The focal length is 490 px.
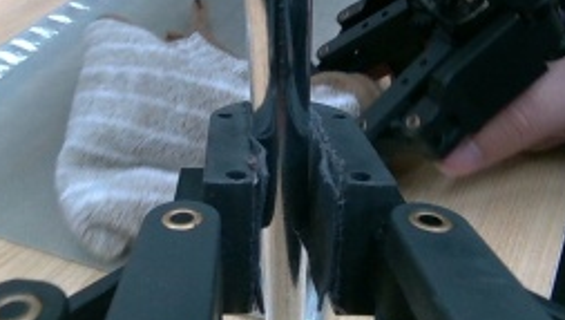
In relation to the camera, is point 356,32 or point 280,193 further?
point 356,32

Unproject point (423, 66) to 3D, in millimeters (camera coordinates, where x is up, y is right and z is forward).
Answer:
(36, 53, 189)

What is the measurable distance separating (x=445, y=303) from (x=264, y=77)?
45 mm

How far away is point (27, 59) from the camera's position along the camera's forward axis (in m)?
0.335

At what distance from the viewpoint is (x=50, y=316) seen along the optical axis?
56 millimetres

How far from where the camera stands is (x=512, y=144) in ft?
0.658

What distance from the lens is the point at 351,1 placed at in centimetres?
40.5

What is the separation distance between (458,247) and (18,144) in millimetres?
259

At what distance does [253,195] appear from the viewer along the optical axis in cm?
7.9

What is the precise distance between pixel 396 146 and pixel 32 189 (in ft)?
0.577

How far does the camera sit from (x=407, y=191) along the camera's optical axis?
0.775 feet

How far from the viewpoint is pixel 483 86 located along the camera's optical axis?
0.178 meters

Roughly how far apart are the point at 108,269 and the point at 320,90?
0.387 ft

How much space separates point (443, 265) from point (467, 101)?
0.417ft

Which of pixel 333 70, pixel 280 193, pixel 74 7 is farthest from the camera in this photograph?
pixel 74 7

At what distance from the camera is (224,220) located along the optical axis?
79 mm

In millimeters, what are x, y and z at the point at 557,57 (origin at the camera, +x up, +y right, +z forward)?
(37, 97, 180)

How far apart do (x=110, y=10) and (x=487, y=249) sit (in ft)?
1.315

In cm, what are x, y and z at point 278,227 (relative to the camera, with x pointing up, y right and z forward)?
(-1.3, -0.1, 9.4)

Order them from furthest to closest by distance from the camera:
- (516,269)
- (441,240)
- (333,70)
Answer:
(333,70)
(516,269)
(441,240)

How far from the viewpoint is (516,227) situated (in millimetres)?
221

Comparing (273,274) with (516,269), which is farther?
(516,269)
